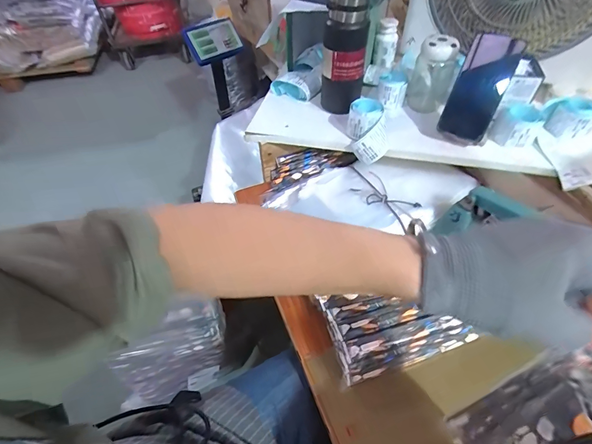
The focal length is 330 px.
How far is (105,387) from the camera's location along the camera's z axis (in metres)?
0.706

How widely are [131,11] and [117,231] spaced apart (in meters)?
2.094

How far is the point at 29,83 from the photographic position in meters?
1.905

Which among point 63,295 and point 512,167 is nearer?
point 63,295

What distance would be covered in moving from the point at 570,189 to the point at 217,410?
643 millimetres

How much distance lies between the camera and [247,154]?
1.084 m

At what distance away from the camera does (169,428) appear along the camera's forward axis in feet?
1.392

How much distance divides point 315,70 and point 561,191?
1.673 feet

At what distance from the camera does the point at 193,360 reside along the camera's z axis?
2.433 feet

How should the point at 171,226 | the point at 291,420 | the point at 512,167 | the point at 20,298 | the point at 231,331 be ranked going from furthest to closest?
the point at 231,331, the point at 512,167, the point at 291,420, the point at 171,226, the point at 20,298

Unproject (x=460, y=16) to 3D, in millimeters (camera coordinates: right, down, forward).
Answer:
(337, -424, 688)

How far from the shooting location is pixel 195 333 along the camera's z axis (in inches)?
26.01

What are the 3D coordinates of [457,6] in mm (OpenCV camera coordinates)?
(330, -441, 684)

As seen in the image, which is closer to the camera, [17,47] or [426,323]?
[426,323]

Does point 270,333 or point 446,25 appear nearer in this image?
point 446,25

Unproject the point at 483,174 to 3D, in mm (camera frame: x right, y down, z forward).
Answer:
(339, -87, 610)

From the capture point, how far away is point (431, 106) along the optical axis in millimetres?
709

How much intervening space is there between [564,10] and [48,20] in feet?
7.086

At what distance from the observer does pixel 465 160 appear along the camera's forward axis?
0.605 metres

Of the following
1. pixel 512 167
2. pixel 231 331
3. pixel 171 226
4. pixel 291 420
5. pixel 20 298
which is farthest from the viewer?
pixel 231 331

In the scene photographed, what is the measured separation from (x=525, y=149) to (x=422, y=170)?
169mm

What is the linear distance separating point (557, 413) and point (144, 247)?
306 millimetres

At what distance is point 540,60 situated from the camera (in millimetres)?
656
